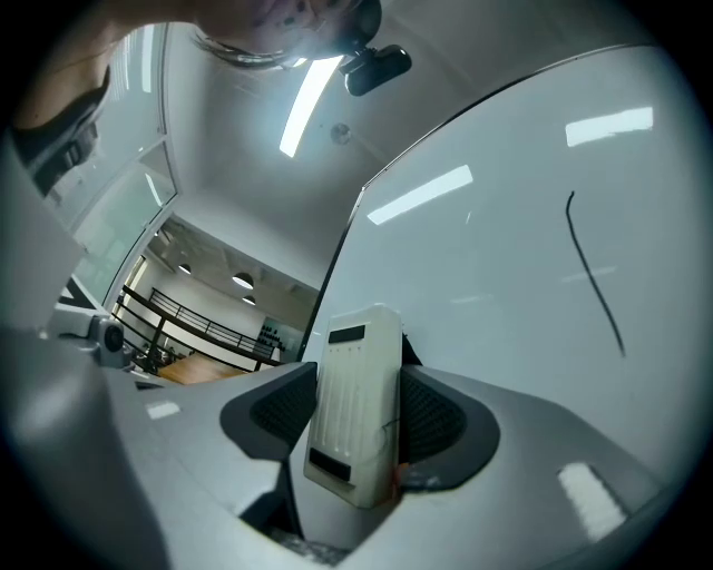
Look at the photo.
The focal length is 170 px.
<question>Would the spot at pixel (310,199) be more than 1 m from the camera in this shot?</question>
<answer>yes</answer>
<question>Which one is closer to the lens, the spot at pixel (237,208) or the spot at pixel (421,432), in this image?</question>
<answer>spot at pixel (421,432)</answer>
<question>What is the depth value of the spot at pixel (418,397), in meters? Leave out the unit.</question>
<answer>0.07</answer>
<question>The spot at pixel (310,199) is how far from the spot at pixel (237,208), in meters? Leave out the unit.</question>
<answer>1.10</answer>
<question>Is the distance from the camera to the spot at pixel (398,411) smaller than the distance from the camera to the spot at pixel (306,194)?</question>
<answer>yes</answer>
<question>Can you measure the spot at pixel (421,432) to the spot at pixel (418,397), in meters? Leave out the unit.</question>
<answer>0.02</answer>
<question>Quick one: depth of the spot at pixel (287,203), in meters? Leave out the unit.</question>
<answer>2.03</answer>
<question>How far from the spot at pixel (287,203) is the spot at pixel (398,411), in meters? Leave out the unit.</question>
<answer>2.45</answer>
